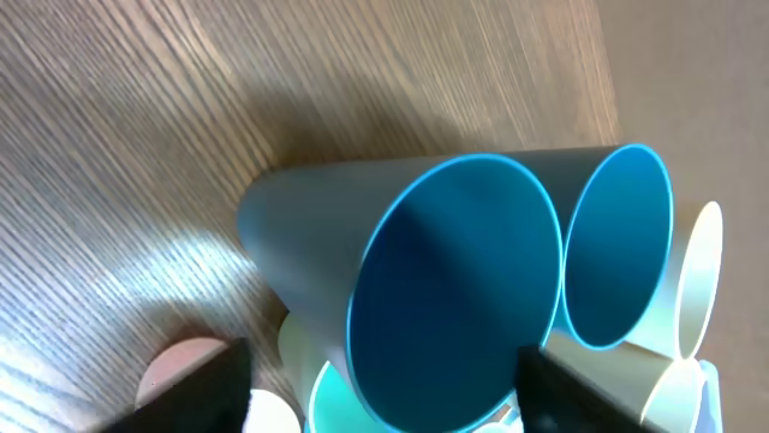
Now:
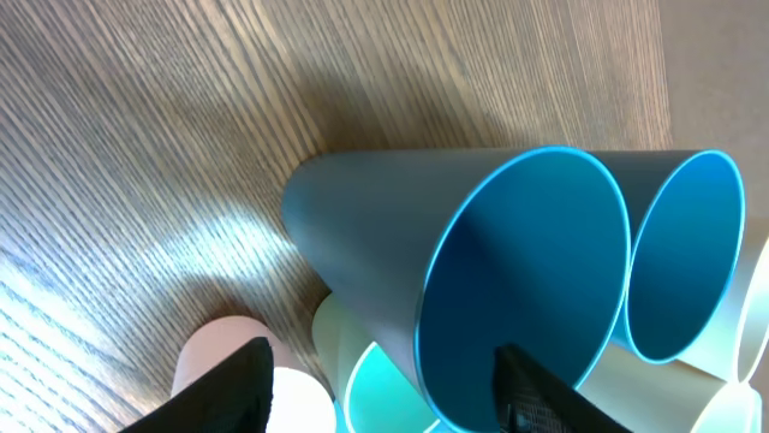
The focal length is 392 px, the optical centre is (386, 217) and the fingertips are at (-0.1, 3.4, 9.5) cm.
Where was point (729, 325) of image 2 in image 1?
[668, 305]
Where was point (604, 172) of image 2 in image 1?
[528, 174]
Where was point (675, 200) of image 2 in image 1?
[604, 194]
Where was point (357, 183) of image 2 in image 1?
[299, 199]
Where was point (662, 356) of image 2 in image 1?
[606, 342]
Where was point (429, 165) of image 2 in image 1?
[360, 178]
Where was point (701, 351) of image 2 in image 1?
[644, 332]
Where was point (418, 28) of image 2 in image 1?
[362, 38]
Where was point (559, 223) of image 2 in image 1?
[496, 224]
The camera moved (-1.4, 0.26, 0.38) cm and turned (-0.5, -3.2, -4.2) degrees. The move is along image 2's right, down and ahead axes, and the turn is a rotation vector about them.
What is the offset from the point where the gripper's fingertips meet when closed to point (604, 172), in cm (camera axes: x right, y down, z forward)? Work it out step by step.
Match in image 1: (528, 174)
Lens distortion: small
With the camera's turn undone = (528, 174) rotated by (0.5, 3.2, 4.2) degrees = (556, 181)
Shift in x = 556 - 604 = -48 px
Pixels from centre = 556 - 386 = 170 px
Depth = (focal length * move right - pixels from centre * move ahead) / shift = (392 * (-1.4) - 170 * 0.38) / (-48) = (-548.8 - 64.6) / (-48) = -613.4 / (-48) = 12.8 cm
Right of the camera = (x - centre x) * depth / focal length = (604 - 386) * 12.8 / 392 = 7.1 cm
Down from the camera = (y - centre y) * depth / focal length = (172 - 217) * 12.8 / 392 = -1.5 cm
Offset = (right, down, depth) - fingertips = (7.1, -1.5, 12.8) - (-0.1, 3.4, 9.5) = (7.2, -4.9, 3.3) cm
Between the fingers? no
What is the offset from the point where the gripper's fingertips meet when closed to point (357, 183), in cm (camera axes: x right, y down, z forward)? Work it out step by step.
Match in image 1: (299, 199)
Lens distortion: small
With the camera's turn undone = (299, 199) rotated by (0.5, 3.2, 4.2) degrees = (323, 190)
Shift in x = 323 - 357 = -34 px
Pixels from centre = 323 - 386 = -63 px
Depth = (focal length * move right - pixels from centre * move ahead) / shift = (392 * (-1.4) - (-63) * 0.38) / (-34) = (-548.8 - (-23.94)) / (-34) = -524.86 / (-34) = 15.4 cm
Right of the camera = (x - centre x) * depth / focal length = (357 - 386) * 15.4 / 392 = -1.1 cm
Down from the camera = (y - centre y) * depth / focal length = (183 - 217) * 15.4 / 392 = -1.3 cm
Offset = (right, down, depth) - fingertips = (-1.1, -1.3, 15.4) - (-0.1, 3.4, 9.5) = (-1.0, -4.7, 5.9) cm
Between the fingers? no
